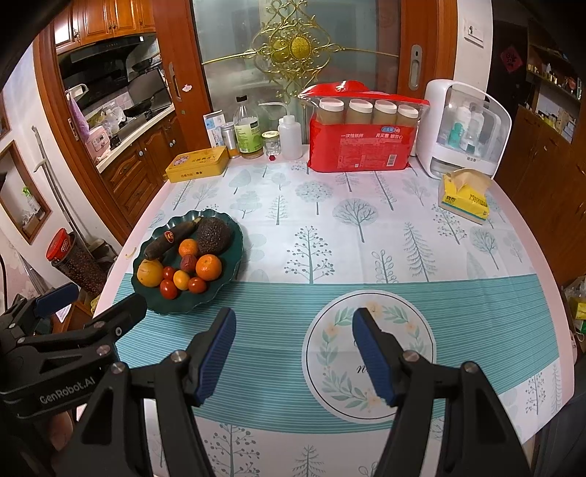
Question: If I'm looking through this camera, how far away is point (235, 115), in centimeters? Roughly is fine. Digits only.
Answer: 53

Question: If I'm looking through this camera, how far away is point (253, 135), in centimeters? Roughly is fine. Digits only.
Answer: 57

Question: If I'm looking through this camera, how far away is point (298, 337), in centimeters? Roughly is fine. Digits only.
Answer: 30

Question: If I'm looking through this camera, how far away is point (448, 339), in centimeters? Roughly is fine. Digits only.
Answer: 27

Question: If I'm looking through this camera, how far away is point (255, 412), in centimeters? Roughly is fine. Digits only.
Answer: 24

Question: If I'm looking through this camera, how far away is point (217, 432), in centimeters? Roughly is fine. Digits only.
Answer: 22

